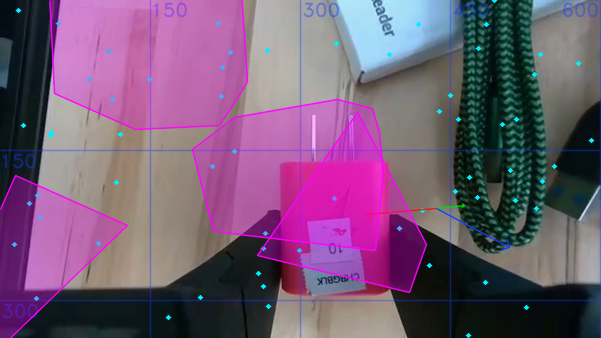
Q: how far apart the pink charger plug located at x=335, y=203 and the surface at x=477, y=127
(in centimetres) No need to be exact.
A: roughly 5cm
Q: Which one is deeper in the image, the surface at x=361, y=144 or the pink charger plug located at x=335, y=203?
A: The surface at x=361, y=144, I'd say.
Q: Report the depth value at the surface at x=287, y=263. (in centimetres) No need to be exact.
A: 8cm.
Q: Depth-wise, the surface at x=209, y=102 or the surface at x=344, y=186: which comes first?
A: The surface at x=344, y=186 is in front.
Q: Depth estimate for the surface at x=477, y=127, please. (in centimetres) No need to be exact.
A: I'd estimate 9cm.
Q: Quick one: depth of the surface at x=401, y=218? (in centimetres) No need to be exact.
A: Estimated at 10cm.
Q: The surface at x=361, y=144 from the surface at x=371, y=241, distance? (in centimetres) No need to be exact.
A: It comes to 4cm.
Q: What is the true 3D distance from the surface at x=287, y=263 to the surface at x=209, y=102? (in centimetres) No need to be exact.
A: About 8cm apart.
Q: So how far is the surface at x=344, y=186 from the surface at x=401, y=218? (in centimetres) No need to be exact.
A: Roughly 3cm in a straight line.
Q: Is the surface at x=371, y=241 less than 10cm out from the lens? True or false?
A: True
